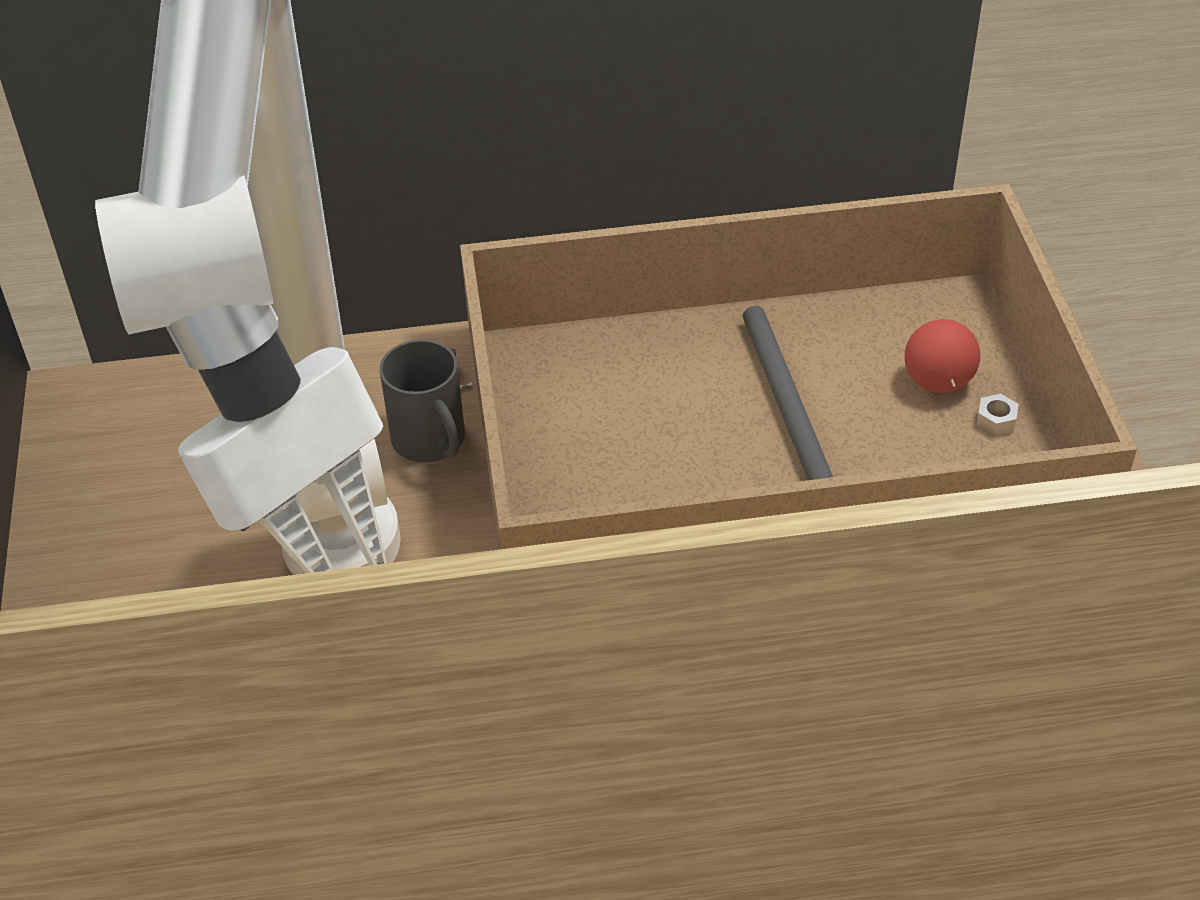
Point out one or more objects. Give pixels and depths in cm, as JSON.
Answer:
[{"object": "nut", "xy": [999, 408], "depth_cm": 184.9}]

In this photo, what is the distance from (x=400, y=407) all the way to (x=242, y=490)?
585 millimetres

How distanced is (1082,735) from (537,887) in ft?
1.56

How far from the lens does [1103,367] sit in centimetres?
287.2

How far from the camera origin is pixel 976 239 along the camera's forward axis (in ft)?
6.45

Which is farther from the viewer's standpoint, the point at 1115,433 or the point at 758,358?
the point at 758,358

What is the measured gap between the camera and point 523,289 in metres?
1.92

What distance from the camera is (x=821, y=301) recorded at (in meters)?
1.98

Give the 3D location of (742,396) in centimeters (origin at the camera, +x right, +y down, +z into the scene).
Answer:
(15.1, -5.7, 188.2)

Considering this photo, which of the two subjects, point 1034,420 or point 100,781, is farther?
point 1034,420

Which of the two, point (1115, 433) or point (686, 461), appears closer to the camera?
point (1115, 433)

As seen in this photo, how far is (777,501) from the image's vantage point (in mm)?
1639

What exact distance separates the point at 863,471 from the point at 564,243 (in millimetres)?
398

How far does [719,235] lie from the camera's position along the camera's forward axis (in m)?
1.91

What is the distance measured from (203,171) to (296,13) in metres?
0.99

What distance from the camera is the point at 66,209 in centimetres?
220.9

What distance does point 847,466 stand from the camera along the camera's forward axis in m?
1.81

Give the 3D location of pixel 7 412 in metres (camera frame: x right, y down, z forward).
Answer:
(-0.612, -0.039, 1.831)
